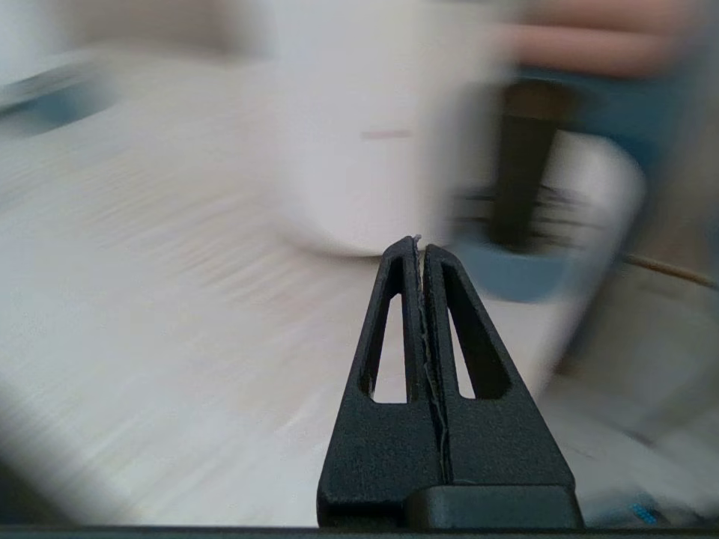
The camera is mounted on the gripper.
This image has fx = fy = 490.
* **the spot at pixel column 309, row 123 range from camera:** 42.8 cm
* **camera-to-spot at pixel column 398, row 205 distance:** 44.7 cm
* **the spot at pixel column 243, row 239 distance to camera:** 53.9 cm
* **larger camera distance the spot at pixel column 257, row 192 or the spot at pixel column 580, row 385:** the spot at pixel column 580, row 385
